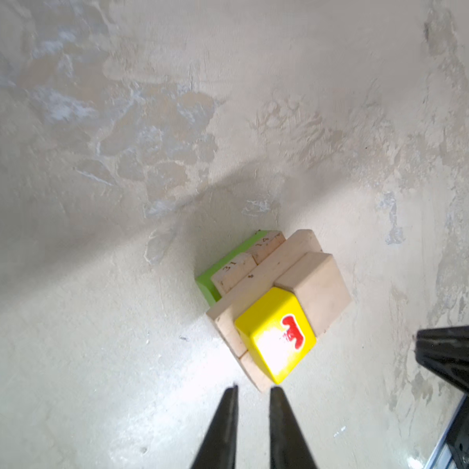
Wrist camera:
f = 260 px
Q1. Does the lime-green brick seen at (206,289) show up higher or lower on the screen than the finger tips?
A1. higher

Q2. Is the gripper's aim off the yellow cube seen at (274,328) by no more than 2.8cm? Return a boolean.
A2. true

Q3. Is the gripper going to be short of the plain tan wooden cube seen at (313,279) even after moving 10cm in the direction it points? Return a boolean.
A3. false

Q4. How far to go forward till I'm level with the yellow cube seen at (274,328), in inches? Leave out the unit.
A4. 1.2

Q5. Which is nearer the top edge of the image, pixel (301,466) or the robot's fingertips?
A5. the robot's fingertips

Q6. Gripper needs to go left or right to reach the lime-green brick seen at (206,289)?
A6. left

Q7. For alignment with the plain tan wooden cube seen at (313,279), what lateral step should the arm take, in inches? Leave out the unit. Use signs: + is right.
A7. 1.2

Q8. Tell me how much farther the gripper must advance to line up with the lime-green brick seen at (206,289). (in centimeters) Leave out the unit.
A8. 7.1

